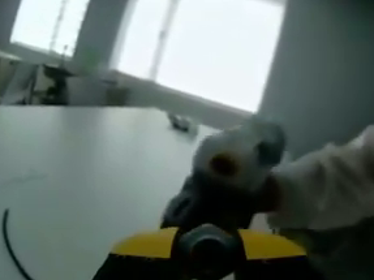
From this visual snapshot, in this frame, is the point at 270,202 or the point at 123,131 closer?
the point at 270,202

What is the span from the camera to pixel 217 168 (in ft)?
0.87

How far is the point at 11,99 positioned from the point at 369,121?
118.55 inches

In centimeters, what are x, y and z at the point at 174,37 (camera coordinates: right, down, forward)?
(-14.1, -103.6, 265.4)

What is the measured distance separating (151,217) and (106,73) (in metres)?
2.61

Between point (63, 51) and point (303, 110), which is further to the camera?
point (63, 51)

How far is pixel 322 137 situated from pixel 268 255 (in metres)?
2.45

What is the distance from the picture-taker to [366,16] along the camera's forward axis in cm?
191.1

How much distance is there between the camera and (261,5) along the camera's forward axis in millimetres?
2297

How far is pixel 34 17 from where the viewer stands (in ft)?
10.89

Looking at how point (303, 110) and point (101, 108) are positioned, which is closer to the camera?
point (101, 108)

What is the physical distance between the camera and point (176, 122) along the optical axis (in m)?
1.79

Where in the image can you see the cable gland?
(209, 250)

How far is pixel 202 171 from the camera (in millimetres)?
276

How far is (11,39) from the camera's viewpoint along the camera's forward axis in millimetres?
3560

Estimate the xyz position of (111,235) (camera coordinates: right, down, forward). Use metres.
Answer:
(-0.150, 0.191, 0.512)

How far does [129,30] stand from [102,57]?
1.442 feet

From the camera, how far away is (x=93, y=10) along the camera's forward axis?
291.9 cm
